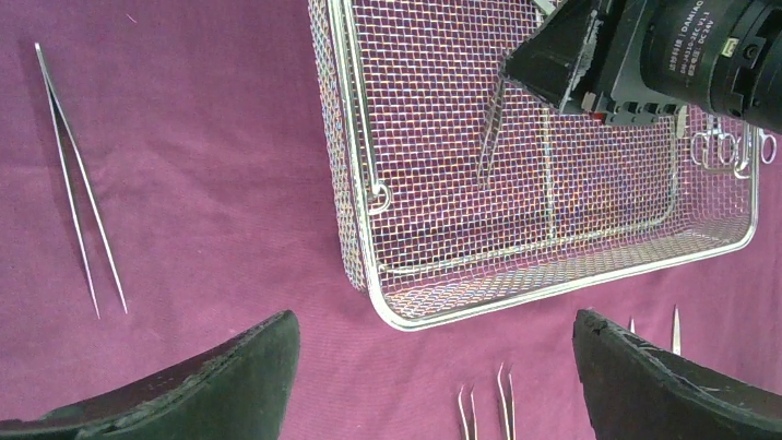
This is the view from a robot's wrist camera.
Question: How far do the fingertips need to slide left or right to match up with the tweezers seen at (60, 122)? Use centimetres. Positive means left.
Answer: +18.2

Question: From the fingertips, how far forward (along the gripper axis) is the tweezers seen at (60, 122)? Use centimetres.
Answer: 11.5

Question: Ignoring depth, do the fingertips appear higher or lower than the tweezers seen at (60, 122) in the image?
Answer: lower

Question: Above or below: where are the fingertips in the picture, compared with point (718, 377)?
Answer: above

